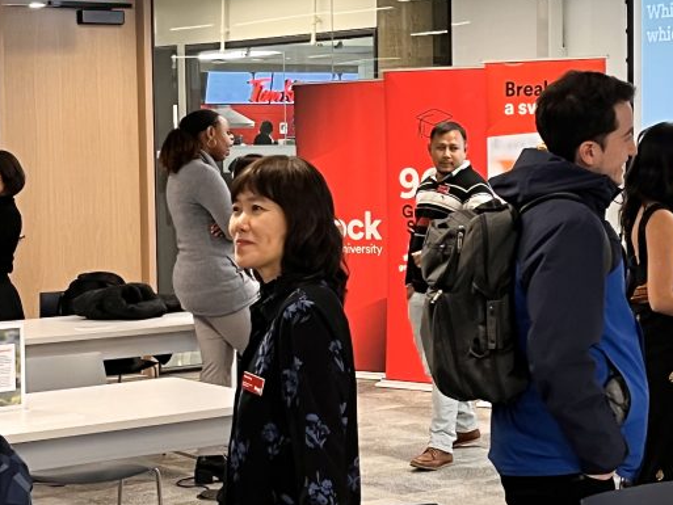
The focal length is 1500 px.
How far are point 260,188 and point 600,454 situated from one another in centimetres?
98

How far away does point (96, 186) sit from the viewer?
1107cm

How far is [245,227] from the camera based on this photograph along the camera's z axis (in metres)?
3.02

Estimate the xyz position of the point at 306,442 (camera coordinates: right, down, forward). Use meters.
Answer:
(-0.06, 0.36, 2.83)

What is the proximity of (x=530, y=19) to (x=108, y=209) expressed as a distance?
3.38 metres

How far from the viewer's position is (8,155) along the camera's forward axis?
26.1ft

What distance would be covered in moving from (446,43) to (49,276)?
3373mm

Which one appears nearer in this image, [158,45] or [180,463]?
[180,463]

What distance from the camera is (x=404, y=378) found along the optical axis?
33.4ft

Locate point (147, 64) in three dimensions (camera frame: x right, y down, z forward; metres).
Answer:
(-1.41, -1.40, 11.26)

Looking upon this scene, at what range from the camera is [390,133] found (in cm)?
1013

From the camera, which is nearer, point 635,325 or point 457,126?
point 635,325

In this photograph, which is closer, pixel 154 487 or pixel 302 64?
pixel 154 487

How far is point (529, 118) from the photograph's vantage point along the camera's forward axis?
375 inches

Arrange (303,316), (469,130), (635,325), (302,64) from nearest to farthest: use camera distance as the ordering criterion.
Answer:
(303,316) < (635,325) < (469,130) < (302,64)

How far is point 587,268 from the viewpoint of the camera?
330 cm

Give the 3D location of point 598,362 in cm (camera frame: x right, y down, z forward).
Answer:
(60, 25, 342)

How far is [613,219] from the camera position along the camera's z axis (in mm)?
9883

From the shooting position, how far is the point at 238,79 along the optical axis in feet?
37.9

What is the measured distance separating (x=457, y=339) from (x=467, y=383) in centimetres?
11

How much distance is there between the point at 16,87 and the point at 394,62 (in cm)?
284

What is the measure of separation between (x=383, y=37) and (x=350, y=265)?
2068 mm

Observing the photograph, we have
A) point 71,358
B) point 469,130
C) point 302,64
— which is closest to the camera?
point 71,358
